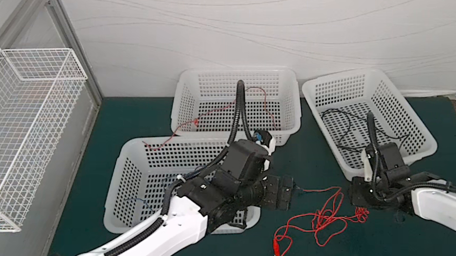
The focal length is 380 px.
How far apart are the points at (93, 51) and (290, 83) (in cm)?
59.0
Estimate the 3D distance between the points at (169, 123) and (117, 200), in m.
0.249
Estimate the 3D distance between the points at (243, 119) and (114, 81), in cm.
66.9
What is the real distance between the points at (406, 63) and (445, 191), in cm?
64.9
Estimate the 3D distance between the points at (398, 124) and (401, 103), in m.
0.061
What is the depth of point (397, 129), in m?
1.118
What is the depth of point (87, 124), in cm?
122.0
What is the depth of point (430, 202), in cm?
64.5
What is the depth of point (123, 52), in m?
1.137
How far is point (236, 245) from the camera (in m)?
0.915
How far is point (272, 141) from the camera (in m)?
0.763
